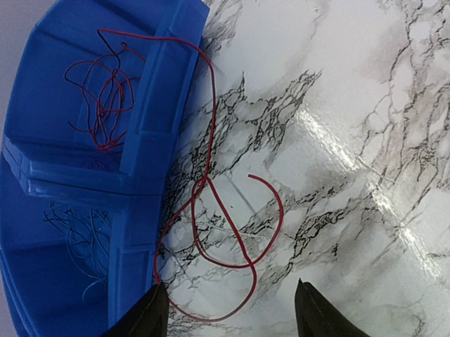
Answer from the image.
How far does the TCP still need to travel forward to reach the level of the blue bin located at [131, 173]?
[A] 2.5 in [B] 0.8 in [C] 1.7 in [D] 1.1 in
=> A
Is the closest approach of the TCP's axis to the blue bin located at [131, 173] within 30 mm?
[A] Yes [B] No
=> B
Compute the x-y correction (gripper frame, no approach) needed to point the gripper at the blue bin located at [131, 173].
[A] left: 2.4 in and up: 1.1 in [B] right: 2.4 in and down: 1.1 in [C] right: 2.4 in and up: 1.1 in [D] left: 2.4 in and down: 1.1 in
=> A
